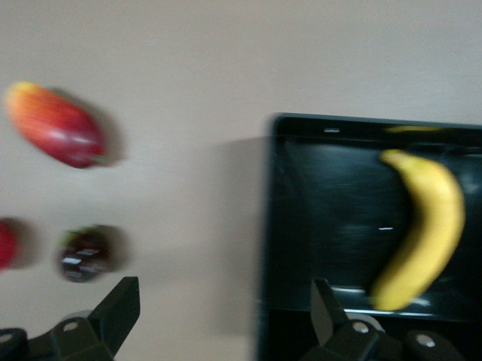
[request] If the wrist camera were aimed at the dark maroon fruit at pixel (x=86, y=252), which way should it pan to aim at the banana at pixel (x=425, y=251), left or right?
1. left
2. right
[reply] 2
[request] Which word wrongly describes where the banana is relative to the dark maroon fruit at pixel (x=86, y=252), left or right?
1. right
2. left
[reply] 2
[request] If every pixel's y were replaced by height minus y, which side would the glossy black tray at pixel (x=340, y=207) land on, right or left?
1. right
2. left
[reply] 1
